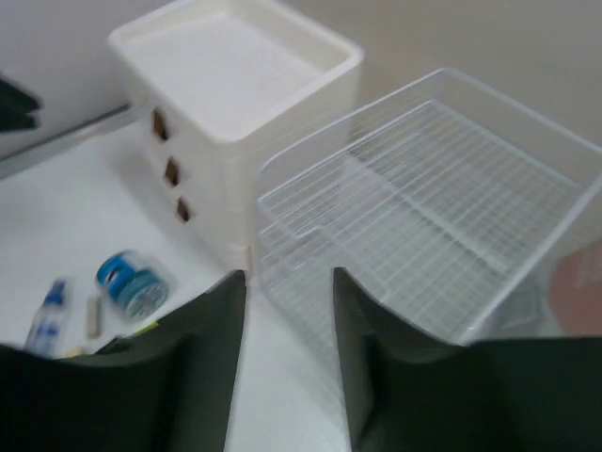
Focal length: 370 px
Query: Compare the depth of point [397, 28] and point [269, 386]; which is closer to the camera? Use a full sentence.
Result: Of point [397, 28] and point [269, 386], the lower depth value goes to point [269, 386].
Query: Looking at this photo, would you say point [168, 187] is nearer to the camera than point [493, 367]?
Result: No
Query: Which is the far one, point [528, 15] or point [396, 298]? Use a full sentence.
Result: Comparing point [396, 298] and point [528, 15], the more distant object is point [396, 298].
Query: From this vantage point, how far off is point [123, 180]? A rough figure will do. Use a full sentence.
Result: The distance between the camera and point [123, 180] comes out to 65 cm.
